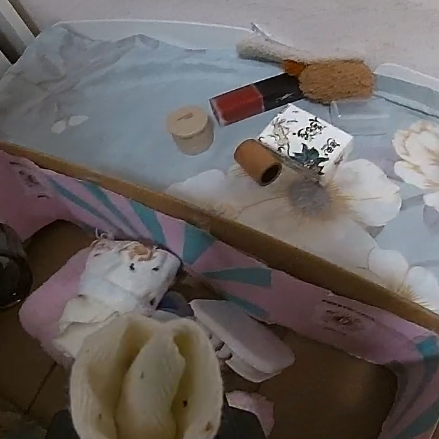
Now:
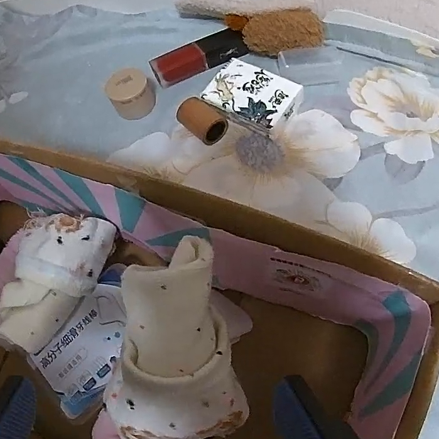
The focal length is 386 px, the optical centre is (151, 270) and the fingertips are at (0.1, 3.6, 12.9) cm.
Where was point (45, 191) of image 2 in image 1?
[111, 218]
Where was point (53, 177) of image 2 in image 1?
[124, 206]
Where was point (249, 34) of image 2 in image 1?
[305, 82]
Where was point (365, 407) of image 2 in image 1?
out of view
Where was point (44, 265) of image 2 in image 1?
[114, 288]
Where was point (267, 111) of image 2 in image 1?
[319, 159]
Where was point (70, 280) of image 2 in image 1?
[136, 305]
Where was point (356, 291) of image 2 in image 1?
[394, 334]
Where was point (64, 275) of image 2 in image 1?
[131, 300]
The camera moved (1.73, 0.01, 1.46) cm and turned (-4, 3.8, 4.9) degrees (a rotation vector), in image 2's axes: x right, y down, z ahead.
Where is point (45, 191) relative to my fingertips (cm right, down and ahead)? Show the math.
Same point in image 1: (111, 218)
Lens distortion: too large to triangulate
Estimated depth ≈ 21.1 cm
Right of the camera ≈ -6.1 cm
Down from the camera ≈ -4.5 cm
Offset = (right, down, depth) − fingertips = (-6.1, -4.5, 21.1) − (0.1, 3.6, 12.9) = (-6.2, -8.1, 8.2) cm
If I closed now, would that point be between the fingertips? no
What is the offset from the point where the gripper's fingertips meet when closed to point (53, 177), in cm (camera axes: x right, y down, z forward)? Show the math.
Same point in image 1: (124, 206)
Lens distortion: too large to triangulate
Estimated depth ≈ 18.9 cm
Right of the camera ≈ -5.0 cm
Down from the camera ≈ -4.8 cm
Offset = (right, down, depth) − fingertips = (-5.0, -4.8, 18.9) − (0.1, 3.6, 12.9) = (-5.1, -8.4, 6.0) cm
If I closed now, would that point be between the fingertips? no
